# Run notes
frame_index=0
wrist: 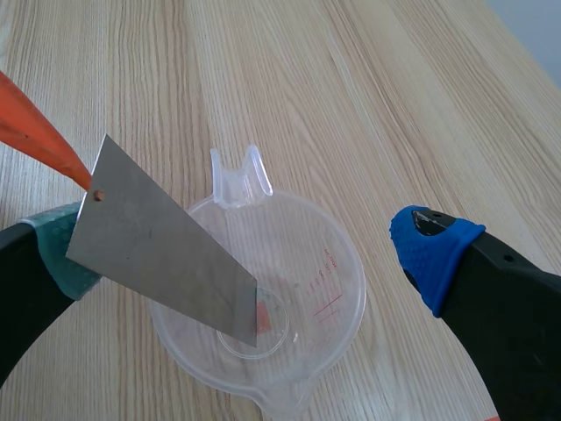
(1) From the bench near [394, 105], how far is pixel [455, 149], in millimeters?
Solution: Around 71 mm, point to point.
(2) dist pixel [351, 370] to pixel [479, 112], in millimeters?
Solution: ~286 mm
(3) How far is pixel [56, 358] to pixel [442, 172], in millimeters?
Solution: Close to 317 mm.
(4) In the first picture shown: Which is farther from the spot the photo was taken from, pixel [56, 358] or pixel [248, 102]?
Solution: Pixel [248, 102] is the farther one.
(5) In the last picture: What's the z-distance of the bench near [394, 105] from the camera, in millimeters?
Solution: Estimated at 337 mm.
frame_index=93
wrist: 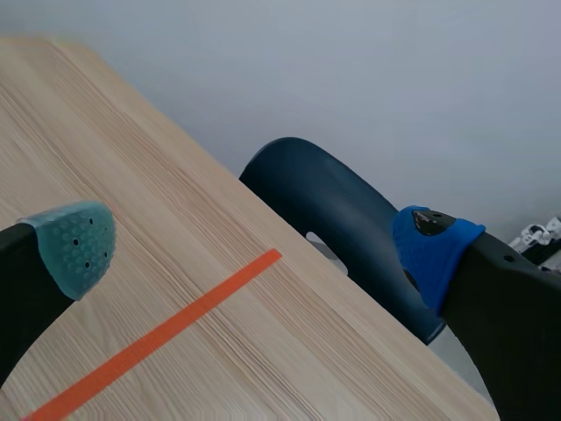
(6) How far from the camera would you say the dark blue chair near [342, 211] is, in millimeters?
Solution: Somewhere near 598 mm.
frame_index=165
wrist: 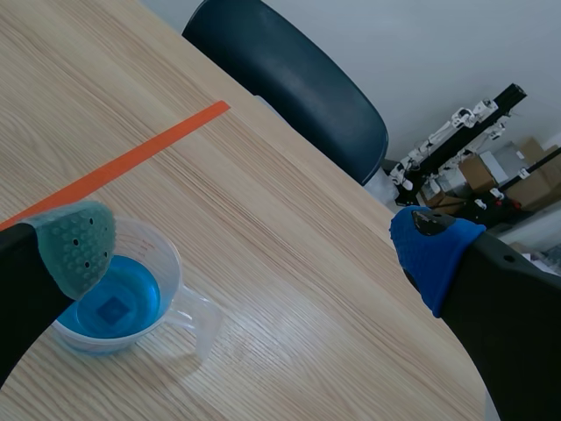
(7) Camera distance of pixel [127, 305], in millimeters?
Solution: Close to 294 mm.
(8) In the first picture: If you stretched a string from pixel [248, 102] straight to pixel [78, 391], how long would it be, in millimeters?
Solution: That's roughly 252 mm.
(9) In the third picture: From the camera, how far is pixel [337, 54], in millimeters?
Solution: About 1283 mm.
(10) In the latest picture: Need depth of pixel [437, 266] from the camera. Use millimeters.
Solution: Depth: 94 mm.
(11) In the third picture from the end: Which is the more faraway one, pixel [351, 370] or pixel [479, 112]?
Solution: pixel [479, 112]
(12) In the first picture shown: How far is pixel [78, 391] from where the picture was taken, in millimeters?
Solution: Close to 194 mm.
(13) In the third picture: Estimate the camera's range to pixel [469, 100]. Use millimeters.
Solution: Roughly 1540 mm from the viewpoint.
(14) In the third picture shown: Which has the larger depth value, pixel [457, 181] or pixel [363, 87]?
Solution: Pixel [457, 181] sits farther back.
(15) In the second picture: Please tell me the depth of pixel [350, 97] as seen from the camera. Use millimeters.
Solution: Pixel [350, 97] sits about 1118 mm away.
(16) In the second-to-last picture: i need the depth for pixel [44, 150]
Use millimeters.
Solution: Estimated at 476 mm.
